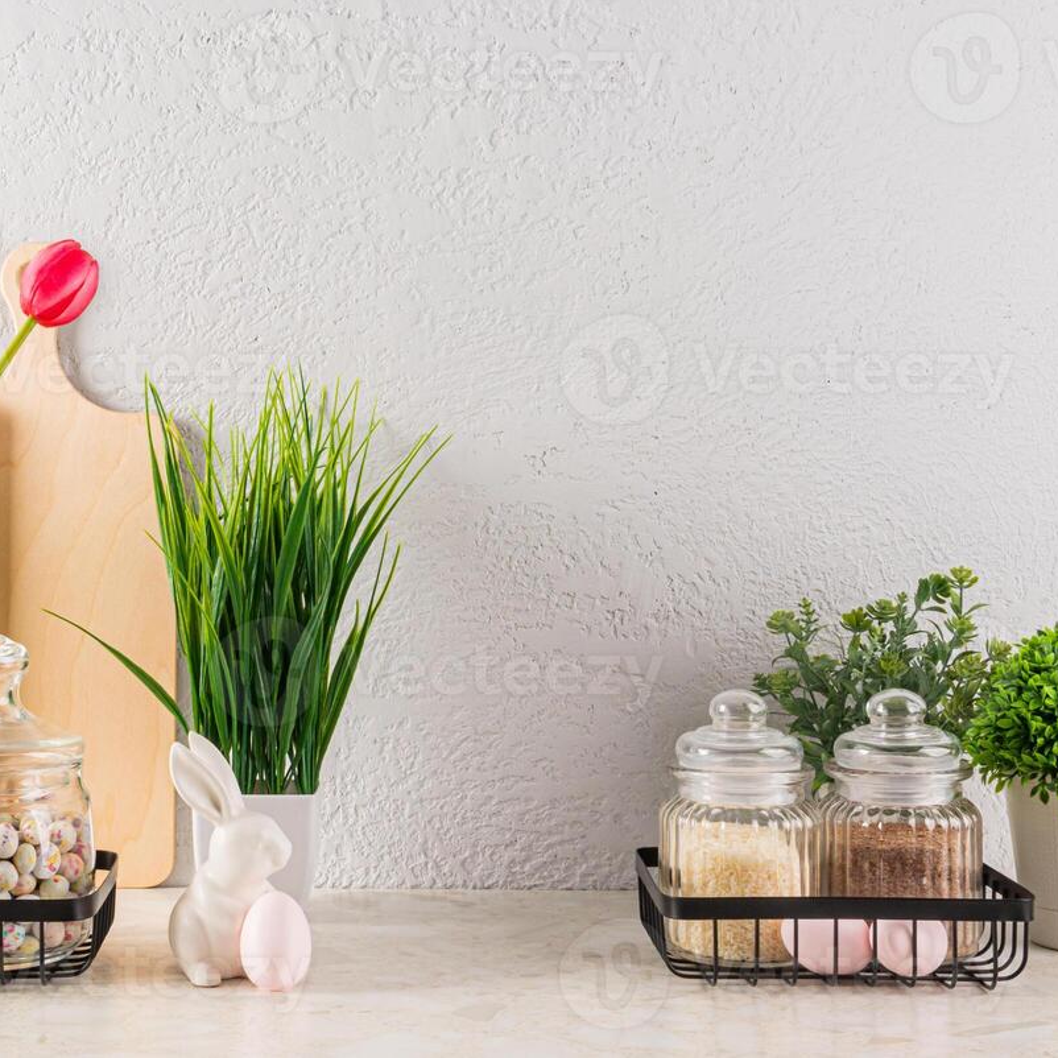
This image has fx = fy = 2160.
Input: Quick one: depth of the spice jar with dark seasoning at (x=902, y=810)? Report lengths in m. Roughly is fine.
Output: About 1.31 m from the camera.
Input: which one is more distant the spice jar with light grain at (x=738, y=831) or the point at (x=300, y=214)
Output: That would be the point at (x=300, y=214).
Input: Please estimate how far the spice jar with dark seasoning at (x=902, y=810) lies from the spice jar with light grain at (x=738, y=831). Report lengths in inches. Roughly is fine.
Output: About 4 in apart.
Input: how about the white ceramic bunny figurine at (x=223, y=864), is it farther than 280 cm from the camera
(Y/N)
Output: N
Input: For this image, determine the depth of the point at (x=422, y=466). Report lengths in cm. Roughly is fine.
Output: Roughly 153 cm from the viewpoint.
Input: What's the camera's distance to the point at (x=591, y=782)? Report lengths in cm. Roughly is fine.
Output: The depth is 152 cm.
